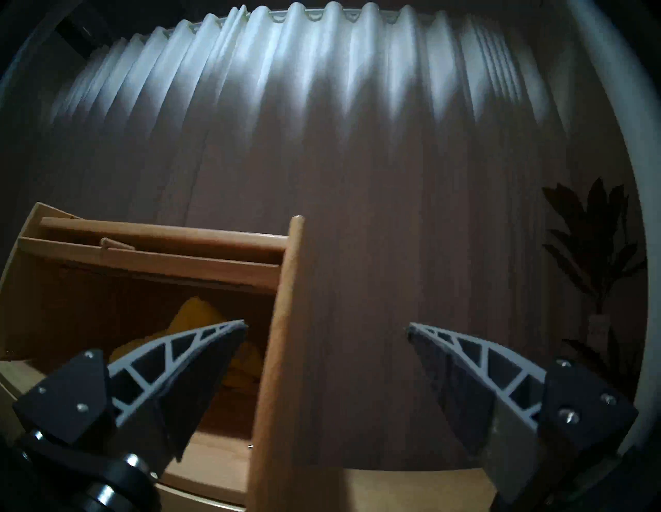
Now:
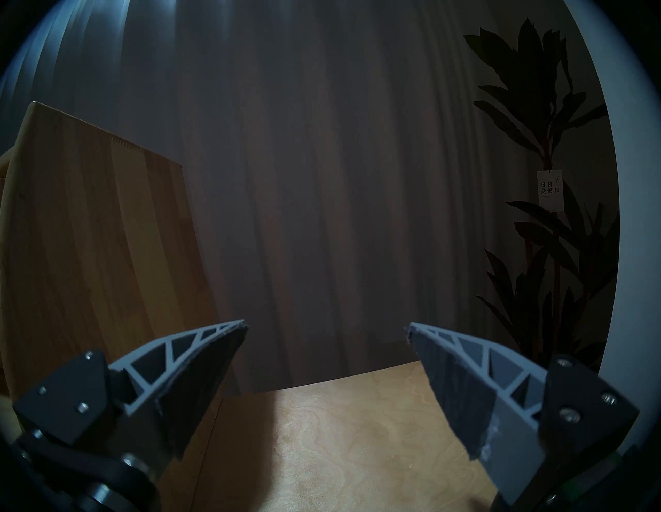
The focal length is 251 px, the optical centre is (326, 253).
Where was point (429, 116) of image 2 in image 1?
[500, 249]
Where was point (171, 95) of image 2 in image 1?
[289, 185]
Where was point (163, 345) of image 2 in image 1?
on the gripper
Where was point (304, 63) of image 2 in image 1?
[401, 188]
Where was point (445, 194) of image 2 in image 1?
[505, 321]
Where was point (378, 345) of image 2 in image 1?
[413, 457]
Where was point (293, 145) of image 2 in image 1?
[378, 251]
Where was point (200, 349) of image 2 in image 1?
on the gripper
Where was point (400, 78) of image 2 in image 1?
[479, 213]
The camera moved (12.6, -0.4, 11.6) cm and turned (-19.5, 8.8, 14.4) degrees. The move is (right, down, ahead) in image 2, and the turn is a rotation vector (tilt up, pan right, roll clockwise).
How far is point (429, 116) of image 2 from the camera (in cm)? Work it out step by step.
Match in image 1: (500, 249)
Lens distortion: too large to triangulate
Depth by eye ≈ 89.4 cm
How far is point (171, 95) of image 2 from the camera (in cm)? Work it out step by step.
Match in image 1: (289, 185)
Lens distortion: too large to triangulate
Depth by eye ≈ 82.1 cm
